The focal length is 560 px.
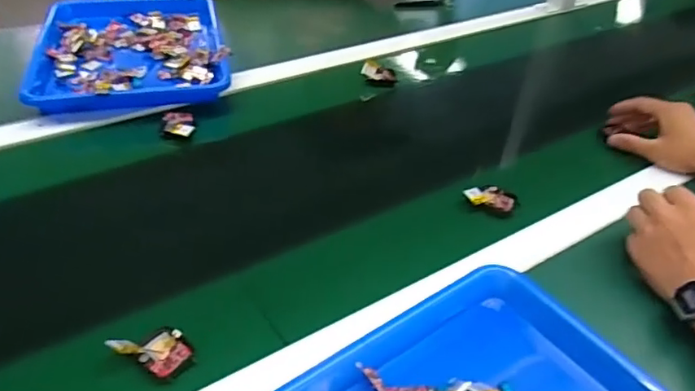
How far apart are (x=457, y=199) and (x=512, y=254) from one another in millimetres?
89

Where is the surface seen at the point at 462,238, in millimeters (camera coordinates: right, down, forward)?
(124, 46, 602)

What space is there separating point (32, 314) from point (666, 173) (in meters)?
0.744

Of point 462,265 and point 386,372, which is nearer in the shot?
point 386,372

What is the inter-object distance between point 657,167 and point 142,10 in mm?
766

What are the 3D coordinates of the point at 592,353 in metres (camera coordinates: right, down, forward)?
(0.197, 0.127, 0.450)

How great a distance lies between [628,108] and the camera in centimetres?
69.8

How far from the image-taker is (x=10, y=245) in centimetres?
62.3

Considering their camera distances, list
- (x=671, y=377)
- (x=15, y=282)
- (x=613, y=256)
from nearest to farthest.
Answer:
1. (x=671, y=377)
2. (x=613, y=256)
3. (x=15, y=282)

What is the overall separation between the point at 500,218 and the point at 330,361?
10.97 inches

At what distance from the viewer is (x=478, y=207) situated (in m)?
0.598

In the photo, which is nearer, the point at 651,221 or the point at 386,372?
the point at 386,372

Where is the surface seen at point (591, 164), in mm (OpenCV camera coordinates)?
(311, -40, 714)

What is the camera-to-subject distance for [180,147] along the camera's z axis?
65.5cm

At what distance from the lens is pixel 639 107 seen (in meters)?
0.685

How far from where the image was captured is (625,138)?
686 millimetres

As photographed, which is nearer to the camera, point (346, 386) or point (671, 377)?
point (346, 386)

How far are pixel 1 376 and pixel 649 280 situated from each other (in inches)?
21.68

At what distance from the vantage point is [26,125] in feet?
2.137

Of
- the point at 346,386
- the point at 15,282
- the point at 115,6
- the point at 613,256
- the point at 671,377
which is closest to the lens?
the point at 346,386

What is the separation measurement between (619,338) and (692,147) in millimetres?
250

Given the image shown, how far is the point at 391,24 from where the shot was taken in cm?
101.6

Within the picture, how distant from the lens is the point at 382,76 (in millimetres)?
804
